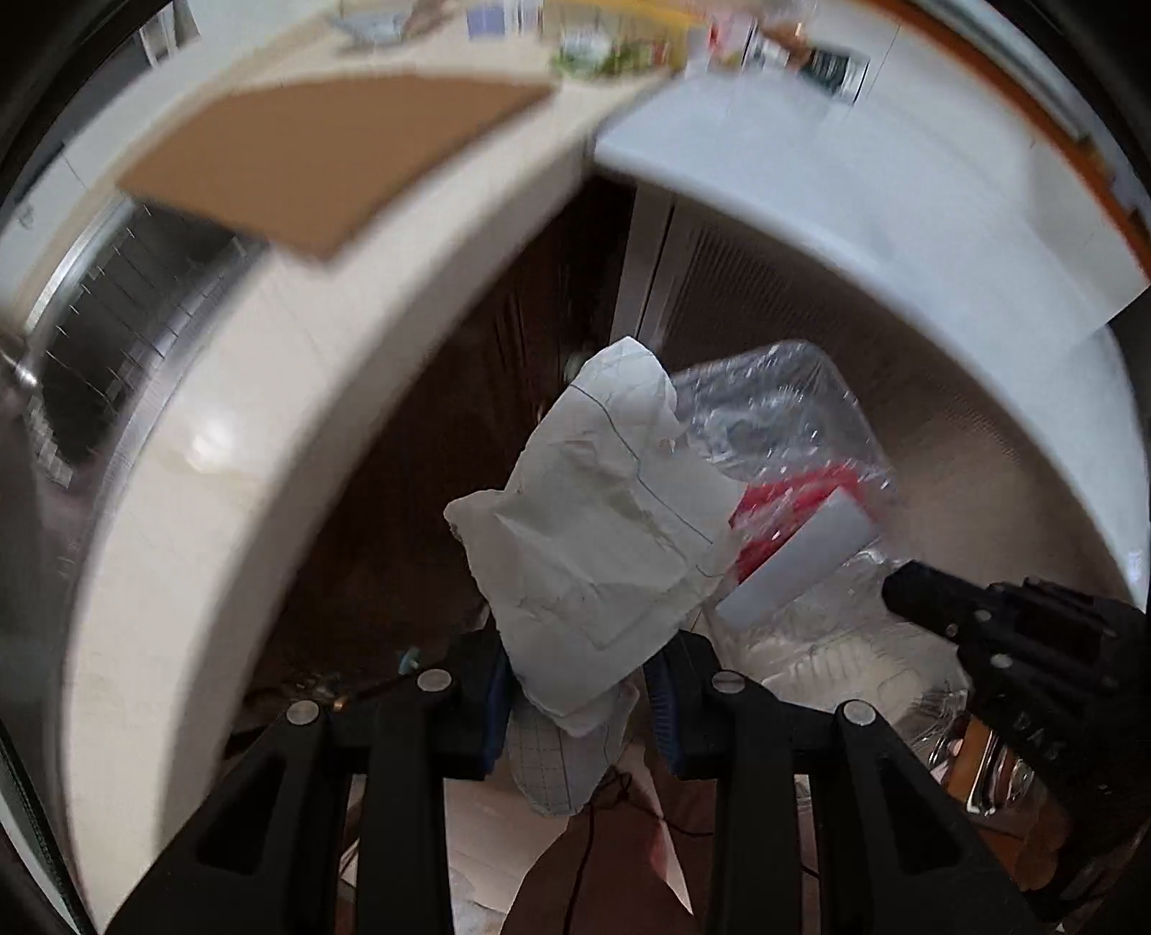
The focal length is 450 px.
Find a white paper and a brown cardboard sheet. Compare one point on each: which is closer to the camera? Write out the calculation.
White paper: at (605, 540), depth ≈ 9.5 cm
Brown cardboard sheet: at (297, 167), depth ≈ 15.0 cm
Comparison: 9.5 < 15.0
Answer: white paper
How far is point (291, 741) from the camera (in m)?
0.06
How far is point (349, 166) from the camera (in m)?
0.15
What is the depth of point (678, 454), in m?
0.10
